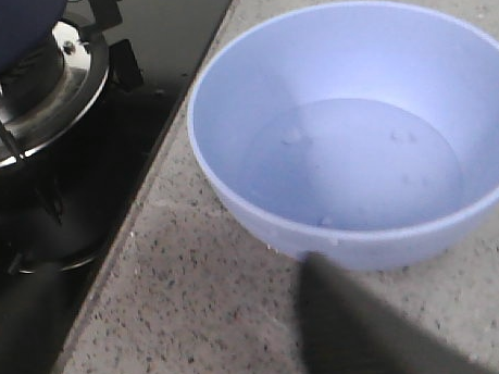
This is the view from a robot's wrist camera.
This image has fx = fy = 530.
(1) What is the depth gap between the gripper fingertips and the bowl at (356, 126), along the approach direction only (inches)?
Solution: Approx. 7.5 inches
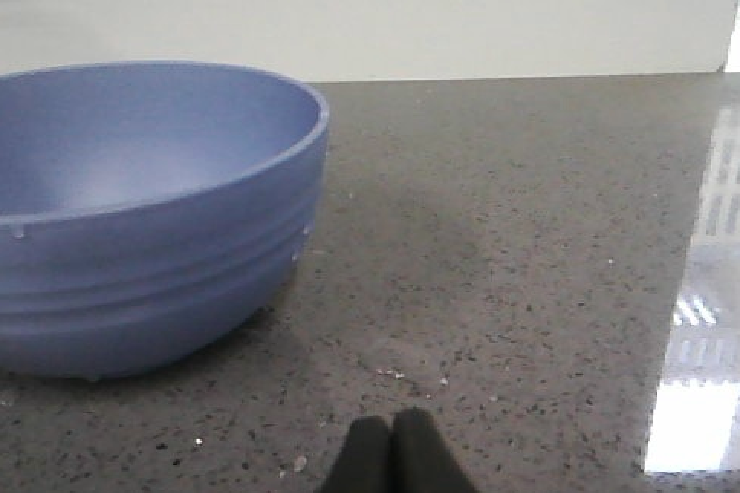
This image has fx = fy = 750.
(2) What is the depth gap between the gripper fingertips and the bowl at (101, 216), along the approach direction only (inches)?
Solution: Approx. 2.7 inches
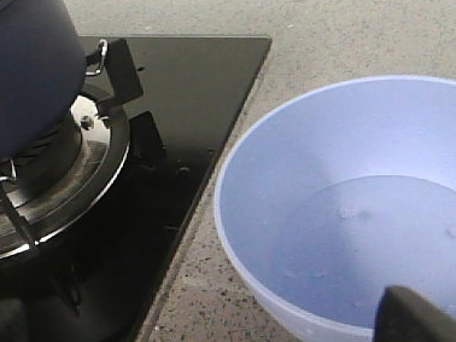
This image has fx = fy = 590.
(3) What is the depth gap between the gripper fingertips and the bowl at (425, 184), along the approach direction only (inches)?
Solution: Approx. 7.5 inches
